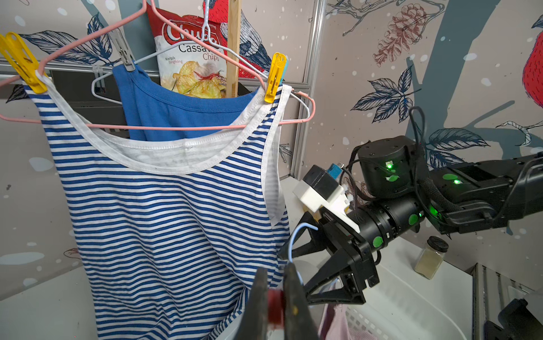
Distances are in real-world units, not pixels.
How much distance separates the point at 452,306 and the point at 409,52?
67.8 cm

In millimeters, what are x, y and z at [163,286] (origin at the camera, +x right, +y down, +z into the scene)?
(-180, 189, 319)

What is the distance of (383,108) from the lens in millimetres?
692

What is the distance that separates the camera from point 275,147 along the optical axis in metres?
0.278

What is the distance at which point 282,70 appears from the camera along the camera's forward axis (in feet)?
0.742

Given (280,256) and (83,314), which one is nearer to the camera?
(280,256)

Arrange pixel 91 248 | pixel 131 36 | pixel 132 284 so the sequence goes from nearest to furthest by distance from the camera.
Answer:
pixel 91 248, pixel 132 284, pixel 131 36

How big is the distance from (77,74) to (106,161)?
0.227 metres

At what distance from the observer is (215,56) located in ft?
1.554

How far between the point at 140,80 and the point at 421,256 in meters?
0.767

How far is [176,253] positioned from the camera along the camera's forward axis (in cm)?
30.9

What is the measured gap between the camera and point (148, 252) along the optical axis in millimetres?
295

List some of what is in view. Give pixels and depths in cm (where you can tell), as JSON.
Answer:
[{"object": "red clothespin", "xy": [275, 306]}, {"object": "grey clothespin", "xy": [123, 54], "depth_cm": 29.3}, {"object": "pink hanger", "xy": [176, 128]}]

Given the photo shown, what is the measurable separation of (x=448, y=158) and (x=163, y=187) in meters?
0.784

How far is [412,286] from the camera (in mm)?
510

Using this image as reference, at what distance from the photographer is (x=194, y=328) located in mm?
331

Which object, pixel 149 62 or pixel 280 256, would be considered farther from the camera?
pixel 149 62

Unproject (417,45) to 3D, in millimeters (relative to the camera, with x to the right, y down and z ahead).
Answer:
(457, -348, 588)
